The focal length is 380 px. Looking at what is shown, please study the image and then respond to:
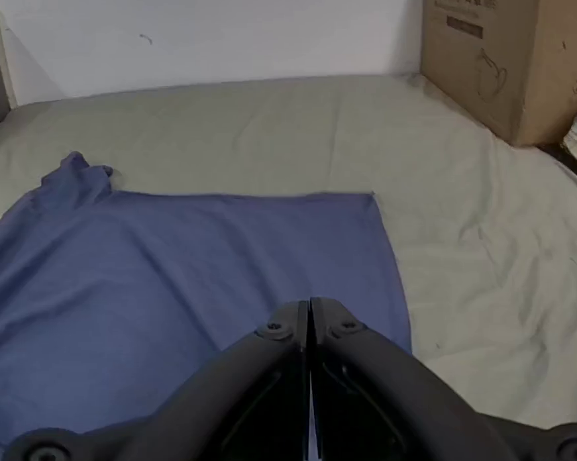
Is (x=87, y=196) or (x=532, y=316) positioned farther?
(x=87, y=196)

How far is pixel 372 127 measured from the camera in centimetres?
79.4

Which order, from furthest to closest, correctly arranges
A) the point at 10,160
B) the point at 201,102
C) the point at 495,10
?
the point at 201,102, the point at 10,160, the point at 495,10

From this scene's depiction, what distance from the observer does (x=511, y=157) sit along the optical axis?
0.65 m

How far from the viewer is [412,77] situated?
3.604 ft

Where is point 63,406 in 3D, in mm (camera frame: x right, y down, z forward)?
(-221, 187, 316)

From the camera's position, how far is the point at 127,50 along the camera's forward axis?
108.4 cm

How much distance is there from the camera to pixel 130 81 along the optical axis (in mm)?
1150

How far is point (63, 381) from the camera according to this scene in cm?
33.8

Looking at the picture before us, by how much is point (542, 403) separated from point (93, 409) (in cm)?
42.2

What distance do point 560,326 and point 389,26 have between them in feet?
3.52

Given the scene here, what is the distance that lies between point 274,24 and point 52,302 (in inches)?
39.88

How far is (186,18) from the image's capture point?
1.03m

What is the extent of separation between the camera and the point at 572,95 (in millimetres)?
611

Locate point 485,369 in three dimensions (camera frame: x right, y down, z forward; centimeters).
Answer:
(18.9, 14.9, 33.4)

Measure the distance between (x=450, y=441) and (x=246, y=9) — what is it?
47.94 inches

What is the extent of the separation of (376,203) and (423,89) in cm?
63.2

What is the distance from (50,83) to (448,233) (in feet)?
4.47

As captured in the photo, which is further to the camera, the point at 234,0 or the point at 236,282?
the point at 234,0

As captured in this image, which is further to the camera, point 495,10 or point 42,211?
point 495,10

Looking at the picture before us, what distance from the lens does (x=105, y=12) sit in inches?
39.21

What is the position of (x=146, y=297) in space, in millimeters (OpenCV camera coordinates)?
(-171, 86, 439)

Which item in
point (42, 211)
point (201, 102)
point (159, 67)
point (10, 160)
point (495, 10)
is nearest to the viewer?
point (42, 211)
